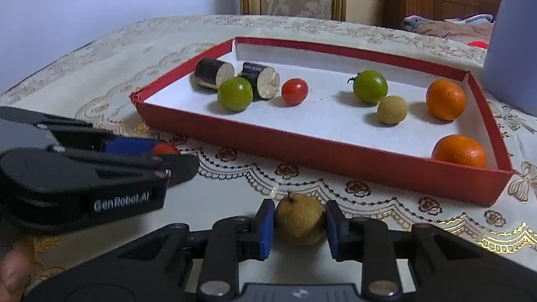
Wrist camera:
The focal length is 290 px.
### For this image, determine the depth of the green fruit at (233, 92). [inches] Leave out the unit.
10.4

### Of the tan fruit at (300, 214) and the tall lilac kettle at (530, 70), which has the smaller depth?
tan fruit

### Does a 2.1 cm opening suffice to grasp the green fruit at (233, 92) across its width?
no

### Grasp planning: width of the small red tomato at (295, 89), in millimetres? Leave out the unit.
26

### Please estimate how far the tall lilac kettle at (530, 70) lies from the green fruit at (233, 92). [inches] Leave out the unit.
14.6

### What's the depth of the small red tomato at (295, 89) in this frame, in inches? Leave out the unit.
11.0

